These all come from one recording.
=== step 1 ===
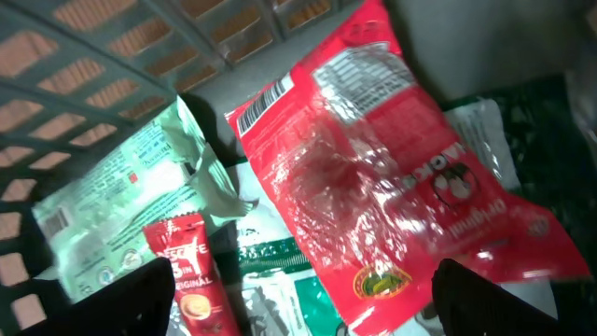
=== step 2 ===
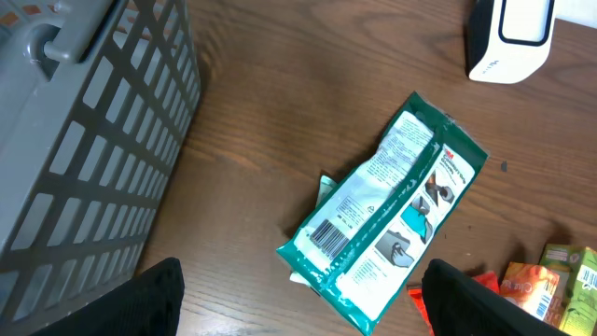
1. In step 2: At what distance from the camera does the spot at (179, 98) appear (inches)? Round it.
11 inches
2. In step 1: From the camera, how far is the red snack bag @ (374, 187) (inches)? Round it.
5 inches
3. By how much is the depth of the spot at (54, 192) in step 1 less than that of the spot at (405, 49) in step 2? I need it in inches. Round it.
10 inches
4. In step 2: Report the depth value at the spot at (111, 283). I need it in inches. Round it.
10 inches
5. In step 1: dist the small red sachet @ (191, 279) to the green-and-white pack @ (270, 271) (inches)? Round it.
2 inches
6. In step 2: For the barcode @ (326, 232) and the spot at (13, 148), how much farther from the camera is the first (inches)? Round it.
9 inches
